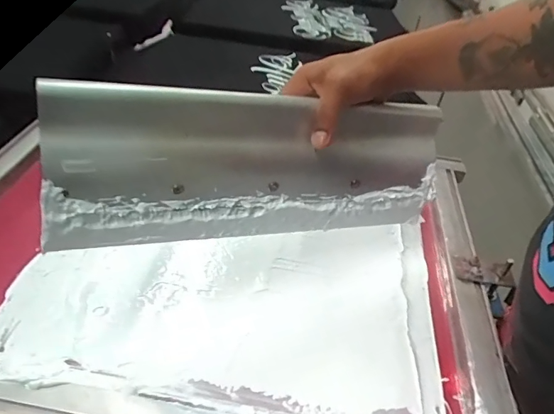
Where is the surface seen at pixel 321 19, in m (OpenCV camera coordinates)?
(0.137, -0.582, 1.343)

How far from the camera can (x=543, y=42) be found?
15.52 inches

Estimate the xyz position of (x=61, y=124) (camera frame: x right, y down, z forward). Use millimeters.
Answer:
(-166, -64, 334)

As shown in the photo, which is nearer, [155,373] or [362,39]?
[155,373]

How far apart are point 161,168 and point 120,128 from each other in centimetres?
4.6

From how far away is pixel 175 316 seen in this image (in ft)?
1.57

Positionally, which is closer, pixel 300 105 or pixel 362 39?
pixel 300 105

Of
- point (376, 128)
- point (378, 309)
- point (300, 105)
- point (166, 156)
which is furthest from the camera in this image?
point (378, 309)

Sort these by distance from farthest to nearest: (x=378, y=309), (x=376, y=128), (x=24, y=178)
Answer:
1. (x=24, y=178)
2. (x=378, y=309)
3. (x=376, y=128)

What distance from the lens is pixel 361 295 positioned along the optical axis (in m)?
0.53

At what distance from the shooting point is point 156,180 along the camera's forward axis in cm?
37.8

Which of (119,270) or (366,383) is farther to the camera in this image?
(119,270)

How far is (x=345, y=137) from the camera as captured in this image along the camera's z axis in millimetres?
439

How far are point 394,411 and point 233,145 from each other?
0.30 meters

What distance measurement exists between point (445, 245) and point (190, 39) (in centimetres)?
83.4

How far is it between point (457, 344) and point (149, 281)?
0.35 metres

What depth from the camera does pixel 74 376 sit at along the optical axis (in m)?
0.40

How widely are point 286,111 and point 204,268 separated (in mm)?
230

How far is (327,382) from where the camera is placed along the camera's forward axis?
43.4 centimetres

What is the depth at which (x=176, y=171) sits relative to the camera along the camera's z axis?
0.38 meters

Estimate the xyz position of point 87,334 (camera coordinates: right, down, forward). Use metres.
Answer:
(-0.197, 0.132, 0.451)

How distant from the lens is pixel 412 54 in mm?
424

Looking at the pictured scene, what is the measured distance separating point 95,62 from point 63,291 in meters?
0.64
